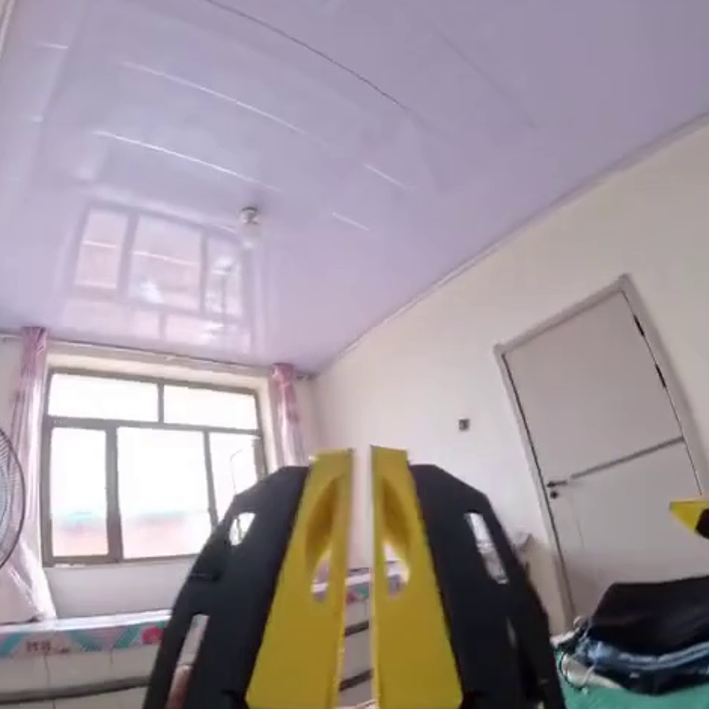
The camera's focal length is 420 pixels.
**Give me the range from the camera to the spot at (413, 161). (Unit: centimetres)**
around 291.7 cm

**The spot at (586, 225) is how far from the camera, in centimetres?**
around 315.5 cm

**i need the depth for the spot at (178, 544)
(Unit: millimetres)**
around 3557 mm

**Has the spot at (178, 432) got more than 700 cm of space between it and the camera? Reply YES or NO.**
NO

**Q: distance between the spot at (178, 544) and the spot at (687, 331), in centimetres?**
around 459.1 cm

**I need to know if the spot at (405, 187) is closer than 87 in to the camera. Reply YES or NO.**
NO

